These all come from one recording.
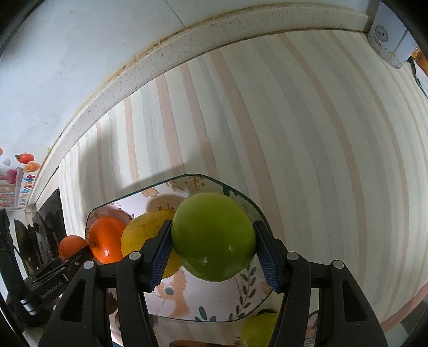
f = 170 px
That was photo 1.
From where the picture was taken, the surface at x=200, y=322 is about 13 centimeters away.
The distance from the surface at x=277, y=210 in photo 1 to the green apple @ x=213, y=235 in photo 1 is 8 centimeters.
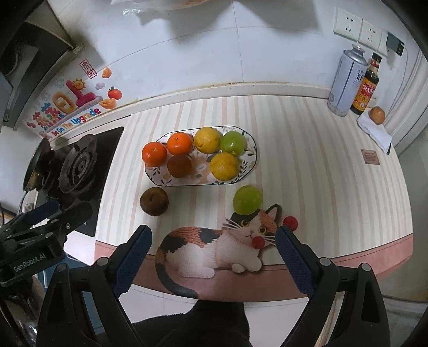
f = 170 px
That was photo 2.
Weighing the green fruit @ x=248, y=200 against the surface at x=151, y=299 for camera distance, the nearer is the green fruit @ x=248, y=200.
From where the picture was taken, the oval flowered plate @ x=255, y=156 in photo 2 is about 35 centimeters away.
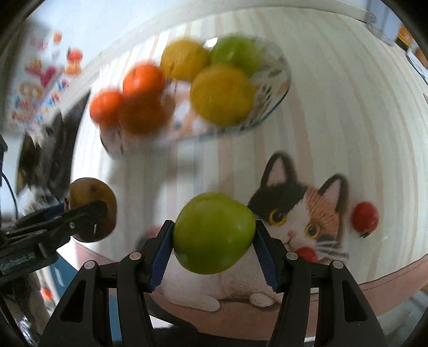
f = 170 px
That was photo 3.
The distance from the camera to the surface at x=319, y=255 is 13 centimeters.
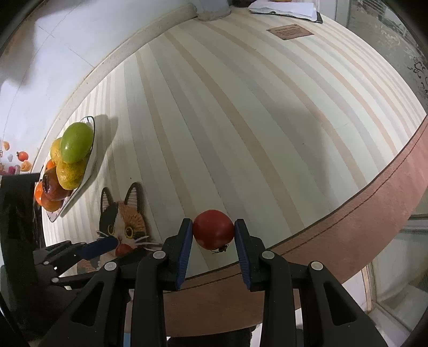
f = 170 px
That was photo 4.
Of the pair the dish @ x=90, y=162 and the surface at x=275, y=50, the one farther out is the dish @ x=90, y=162.
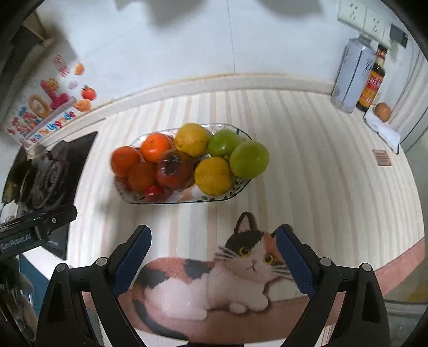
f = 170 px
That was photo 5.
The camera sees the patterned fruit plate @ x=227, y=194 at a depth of 25 centimeters.
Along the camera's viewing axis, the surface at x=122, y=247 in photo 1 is 12 centimeters out.
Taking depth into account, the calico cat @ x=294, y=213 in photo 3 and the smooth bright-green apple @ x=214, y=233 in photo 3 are 9 centimeters apart.
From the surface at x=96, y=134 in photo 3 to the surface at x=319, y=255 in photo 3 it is 41 centimeters.
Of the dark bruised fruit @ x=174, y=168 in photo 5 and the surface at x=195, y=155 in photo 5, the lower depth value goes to the dark bruised fruit @ x=174, y=168 in photo 5.
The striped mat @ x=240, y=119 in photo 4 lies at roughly 16 centimeters from the camera.
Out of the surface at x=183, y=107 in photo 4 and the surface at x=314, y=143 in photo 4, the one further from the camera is the surface at x=183, y=107 in photo 4.
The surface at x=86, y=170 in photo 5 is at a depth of 36 centimeters.
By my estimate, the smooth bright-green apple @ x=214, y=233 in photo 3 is 9 centimeters from the camera.
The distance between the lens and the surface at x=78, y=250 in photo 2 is 37 centimeters.
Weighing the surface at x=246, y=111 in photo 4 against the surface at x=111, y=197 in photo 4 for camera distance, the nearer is the surface at x=246, y=111 in photo 4.
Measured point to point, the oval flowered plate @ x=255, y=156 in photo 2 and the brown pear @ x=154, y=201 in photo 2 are 23 centimeters apart.
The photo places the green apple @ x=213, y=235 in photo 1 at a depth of 9 centimeters.
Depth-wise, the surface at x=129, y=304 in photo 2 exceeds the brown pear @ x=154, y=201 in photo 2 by 62 centimeters.
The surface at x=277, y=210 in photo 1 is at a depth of 14 centimeters.
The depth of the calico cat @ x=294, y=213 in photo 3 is 14 centimeters.
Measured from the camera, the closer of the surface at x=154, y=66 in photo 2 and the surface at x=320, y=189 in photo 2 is the surface at x=320, y=189 in photo 2.
